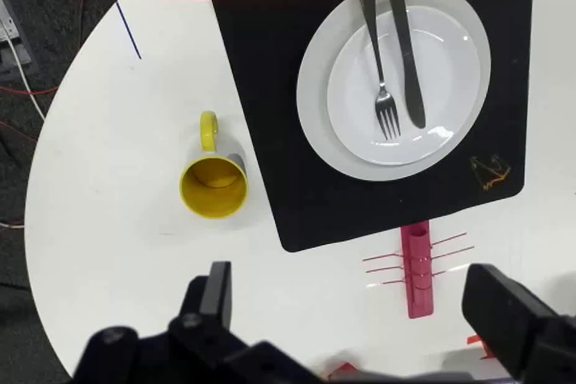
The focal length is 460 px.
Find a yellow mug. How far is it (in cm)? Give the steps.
Position in the image: (214, 186)
Endpoints: (193, 159), (246, 177)
Apparent size = sqrt((246 - 193)**2 + (177 - 159)**2) = 56 px
True size ~ 7.3 cm
Depth = focal length * true size / apparent size = 460 * 7.3 / 56 = 60.0 cm
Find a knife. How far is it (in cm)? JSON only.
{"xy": [414, 104], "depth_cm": 56.5}
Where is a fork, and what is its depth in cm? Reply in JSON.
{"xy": [383, 102], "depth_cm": 56.5}
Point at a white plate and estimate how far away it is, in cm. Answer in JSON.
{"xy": [342, 22], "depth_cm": 51.4}
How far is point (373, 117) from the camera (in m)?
0.573
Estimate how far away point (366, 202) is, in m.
0.647
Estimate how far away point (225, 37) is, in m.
0.535
